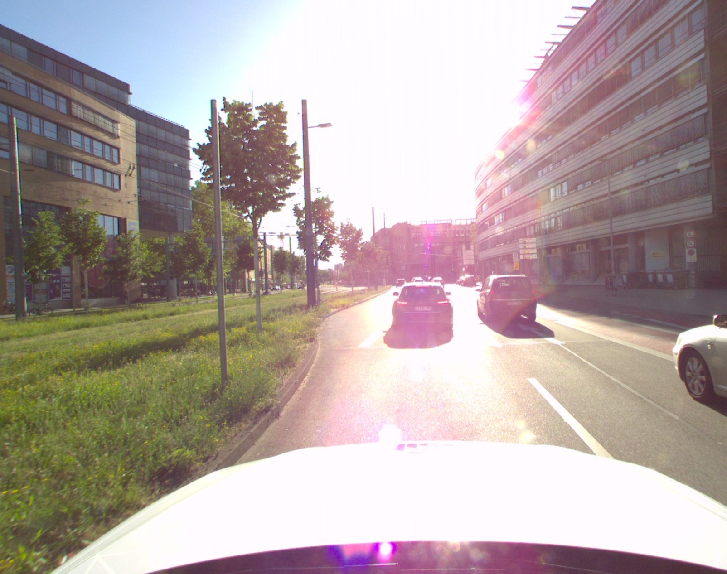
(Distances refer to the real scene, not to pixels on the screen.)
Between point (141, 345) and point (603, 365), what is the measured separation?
1076cm

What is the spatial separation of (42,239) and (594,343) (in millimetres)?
40720

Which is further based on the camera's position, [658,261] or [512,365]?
[658,261]

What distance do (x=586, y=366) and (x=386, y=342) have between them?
16.0 feet

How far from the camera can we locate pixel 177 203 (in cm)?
7140

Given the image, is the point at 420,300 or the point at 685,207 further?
the point at 685,207

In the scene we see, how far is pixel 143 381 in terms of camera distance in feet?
22.5

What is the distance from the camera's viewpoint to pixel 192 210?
78998 millimetres

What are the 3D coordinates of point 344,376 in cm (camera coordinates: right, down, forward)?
(-24, 142, 722)

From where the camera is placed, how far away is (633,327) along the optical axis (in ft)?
38.7

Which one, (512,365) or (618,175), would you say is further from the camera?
(618,175)

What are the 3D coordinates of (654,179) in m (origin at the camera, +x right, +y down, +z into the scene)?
(20.81, -7.60, 28.58)

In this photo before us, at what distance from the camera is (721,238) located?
29003 mm

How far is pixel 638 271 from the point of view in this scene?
30152 mm

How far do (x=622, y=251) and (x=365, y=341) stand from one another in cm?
3237

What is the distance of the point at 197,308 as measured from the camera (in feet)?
107

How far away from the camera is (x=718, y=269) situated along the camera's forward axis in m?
29.2

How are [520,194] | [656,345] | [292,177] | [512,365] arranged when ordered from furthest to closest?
[520,194], [292,177], [656,345], [512,365]

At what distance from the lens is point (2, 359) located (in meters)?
12.4

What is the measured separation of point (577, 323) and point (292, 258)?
58424 millimetres

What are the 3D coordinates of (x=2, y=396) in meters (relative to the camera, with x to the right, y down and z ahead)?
(-5.11, 1.55, 7.20)

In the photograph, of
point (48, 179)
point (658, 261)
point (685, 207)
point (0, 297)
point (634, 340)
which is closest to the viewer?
point (634, 340)

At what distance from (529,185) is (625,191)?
773 inches
